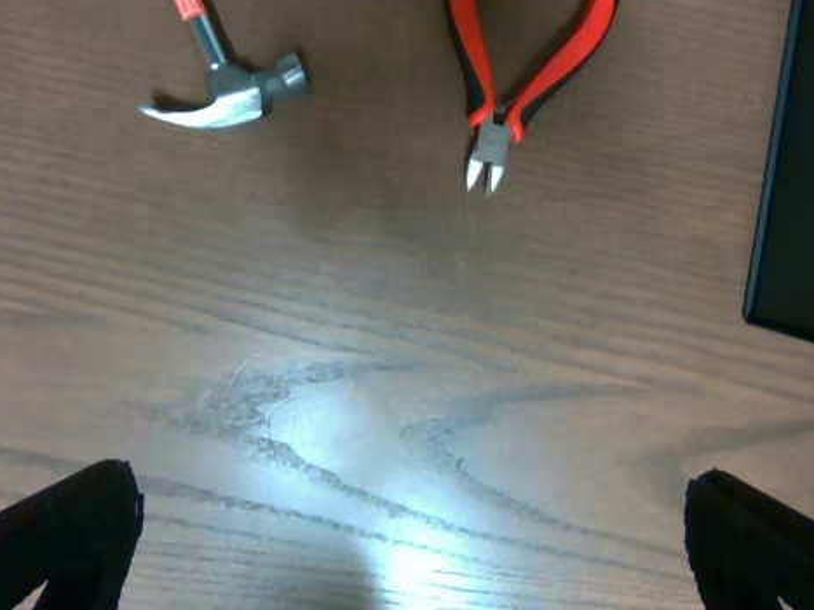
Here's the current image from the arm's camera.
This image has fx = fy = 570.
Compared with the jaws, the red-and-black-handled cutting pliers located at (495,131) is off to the right.
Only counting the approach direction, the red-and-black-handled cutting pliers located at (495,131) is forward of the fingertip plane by seventeen centimetres.
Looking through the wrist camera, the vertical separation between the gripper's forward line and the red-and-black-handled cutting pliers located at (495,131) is three centimetres up.
